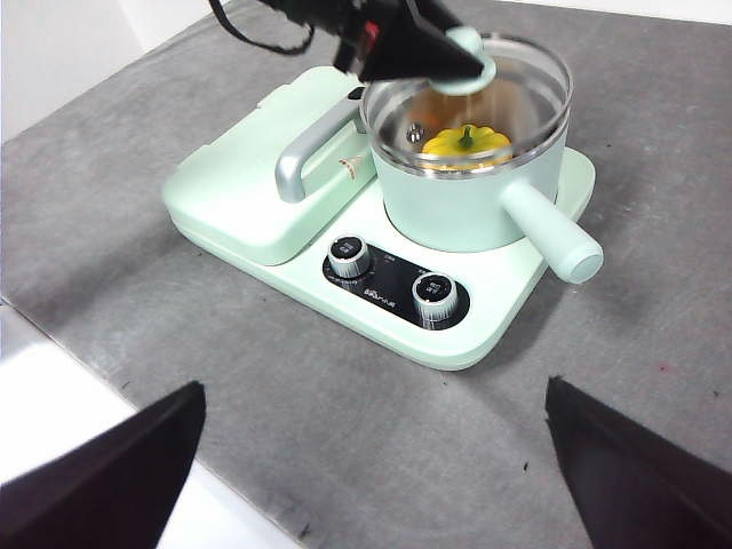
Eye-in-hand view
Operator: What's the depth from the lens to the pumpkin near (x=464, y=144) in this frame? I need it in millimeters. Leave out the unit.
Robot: 426
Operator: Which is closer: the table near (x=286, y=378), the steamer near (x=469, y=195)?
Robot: steamer
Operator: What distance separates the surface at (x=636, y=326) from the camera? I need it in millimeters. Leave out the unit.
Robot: 418
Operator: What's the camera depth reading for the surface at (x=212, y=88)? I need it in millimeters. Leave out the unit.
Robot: 800
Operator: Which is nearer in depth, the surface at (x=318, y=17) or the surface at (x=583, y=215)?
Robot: surface at (x=318, y=17)
